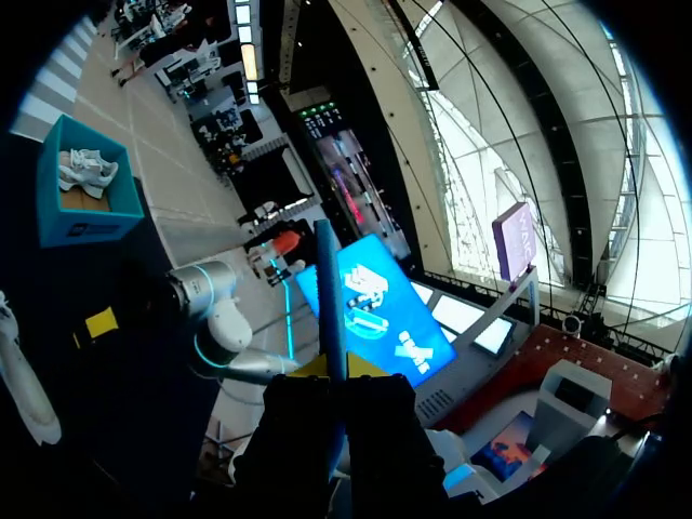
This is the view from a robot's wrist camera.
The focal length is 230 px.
(1) How do the spot at [466, 380] and the spot at [354, 161] compare, which is closer to the camera?
Solution: the spot at [466, 380]
(2) What's the z-distance of the spot at [234, 224] from the camera?
Solution: 555 centimetres
(3) In this image, which is closer: the spot at [230, 197] or the spot at [176, 301]?
Solution: the spot at [176, 301]
(4) Estimate depth: the spot at [226, 101].
Solution: 467 centimetres
(5) What distance is the spot at [210, 161] from the camera at?
Solution: 539 centimetres
